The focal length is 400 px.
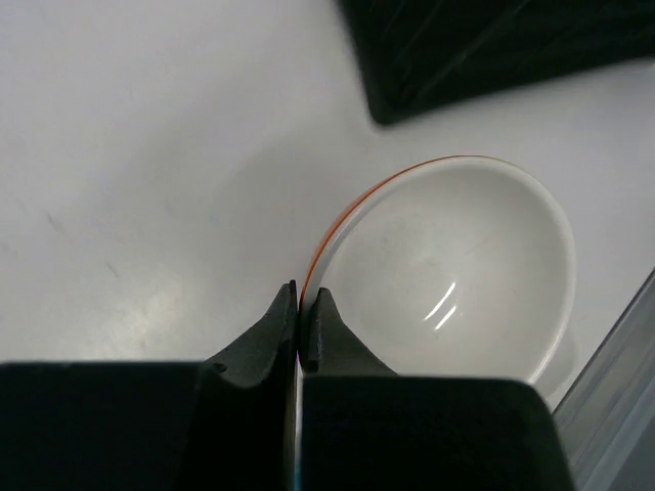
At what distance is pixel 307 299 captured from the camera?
128 mm

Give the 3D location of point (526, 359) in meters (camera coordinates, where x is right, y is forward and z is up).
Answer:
(0.085, 0.168, -0.047)

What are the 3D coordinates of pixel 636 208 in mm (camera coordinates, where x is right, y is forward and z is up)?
(362, 462, 47)

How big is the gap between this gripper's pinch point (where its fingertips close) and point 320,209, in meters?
0.225

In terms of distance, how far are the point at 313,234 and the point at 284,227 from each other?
0.028 metres

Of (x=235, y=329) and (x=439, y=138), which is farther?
(x=439, y=138)

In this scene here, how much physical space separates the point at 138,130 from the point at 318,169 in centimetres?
16.0

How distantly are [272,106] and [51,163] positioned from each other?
0.626 ft

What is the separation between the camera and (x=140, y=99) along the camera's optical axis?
0.345m

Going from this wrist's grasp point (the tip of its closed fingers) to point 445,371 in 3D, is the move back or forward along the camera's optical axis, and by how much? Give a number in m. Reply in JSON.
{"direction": "forward", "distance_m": 0.023}

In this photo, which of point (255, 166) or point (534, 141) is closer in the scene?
point (255, 166)

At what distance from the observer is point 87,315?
1.017 ft

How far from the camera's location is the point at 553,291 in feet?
0.544

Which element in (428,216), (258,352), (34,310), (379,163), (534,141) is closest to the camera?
(258,352)

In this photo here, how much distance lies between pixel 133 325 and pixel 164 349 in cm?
3.1

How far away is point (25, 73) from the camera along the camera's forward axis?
1.071 feet

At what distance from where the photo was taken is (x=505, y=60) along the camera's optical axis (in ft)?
1.249

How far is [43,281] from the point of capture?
30.6cm

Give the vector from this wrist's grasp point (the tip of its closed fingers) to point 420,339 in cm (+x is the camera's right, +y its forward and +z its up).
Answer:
(4.6, 2.3, -2.2)

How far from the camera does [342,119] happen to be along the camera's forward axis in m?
0.387

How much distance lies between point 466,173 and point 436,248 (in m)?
0.034

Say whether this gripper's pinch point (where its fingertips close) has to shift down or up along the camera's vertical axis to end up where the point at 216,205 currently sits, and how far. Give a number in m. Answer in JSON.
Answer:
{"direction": "up", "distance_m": 0.055}

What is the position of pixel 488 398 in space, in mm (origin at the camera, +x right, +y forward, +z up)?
(13, 33, -12)

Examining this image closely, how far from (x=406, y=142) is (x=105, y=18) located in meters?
0.296

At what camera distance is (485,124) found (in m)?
0.427

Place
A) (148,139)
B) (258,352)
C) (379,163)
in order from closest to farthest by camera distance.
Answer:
(258,352)
(148,139)
(379,163)
